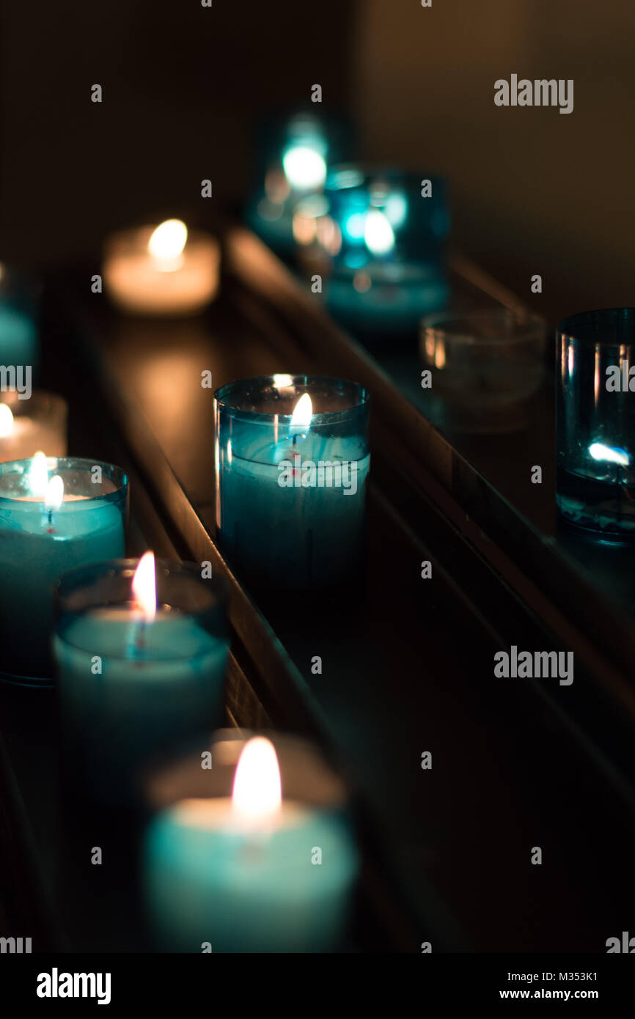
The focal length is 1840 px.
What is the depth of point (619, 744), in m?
0.525
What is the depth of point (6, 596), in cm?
59.2
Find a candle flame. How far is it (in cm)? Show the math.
Pixel: (257, 786)
Endpoints: (255, 828), (259, 736)
Span in pixels = √((259 − 255)² + (828 − 736)²) = 92 px
Actual span ≈ 2.3 cm
Distance from the camera = focal length × actual span ÷ span in pixels = 1840 × 2.3 ÷ 92 = 46.0 cm
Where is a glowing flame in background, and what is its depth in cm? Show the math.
Pixel: (146, 586)
Endpoints: (145, 553), (147, 622)
Span in pixels = √((147 − 145)² + (622 − 553)²) = 69 px
Actual span ≈ 2.0 cm
Distance from the camera = focal length × actual span ÷ span in pixels = 1840 × 2.0 ÷ 69 = 53.3 cm
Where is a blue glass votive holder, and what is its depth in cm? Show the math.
Pixel: (135, 674)
Endpoints: (104, 802), (163, 561)
Span in pixels = √((163 − 104)² + (802 − 561)²) = 248 px
Actual span ≈ 7.0 cm
Distance from the camera = focal length × actual span ÷ span in pixels = 1840 × 7.0 ÷ 248 = 51.9 cm
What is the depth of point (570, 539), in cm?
57.9
